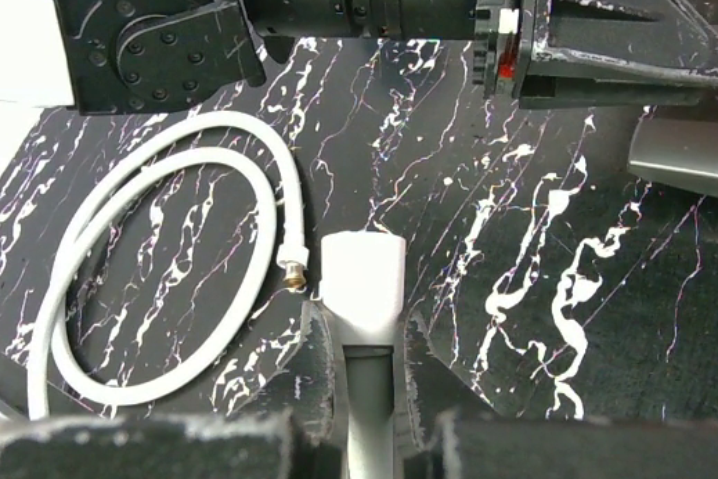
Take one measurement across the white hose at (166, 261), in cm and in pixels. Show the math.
Physical size ≈ 30.2 cm
Edge pixels: (29, 404), (283, 141)
Size in pixels = √((283 - 29)² + (404 - 141)²) = 366 px
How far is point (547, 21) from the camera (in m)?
0.203
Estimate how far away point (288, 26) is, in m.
0.247
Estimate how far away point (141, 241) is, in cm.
50.6
